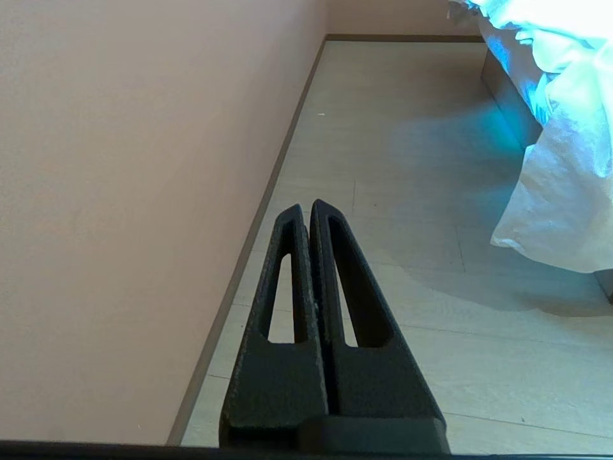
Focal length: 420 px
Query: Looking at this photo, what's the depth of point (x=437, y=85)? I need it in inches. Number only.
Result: 84.8
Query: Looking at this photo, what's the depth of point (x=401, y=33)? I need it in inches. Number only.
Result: 114.6
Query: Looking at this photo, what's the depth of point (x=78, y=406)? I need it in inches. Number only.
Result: 16.6
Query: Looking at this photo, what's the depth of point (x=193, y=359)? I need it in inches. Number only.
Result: 30.1
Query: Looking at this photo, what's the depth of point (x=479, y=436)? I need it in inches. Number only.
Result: 29.7
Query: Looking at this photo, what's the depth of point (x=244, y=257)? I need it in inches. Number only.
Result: 42.5
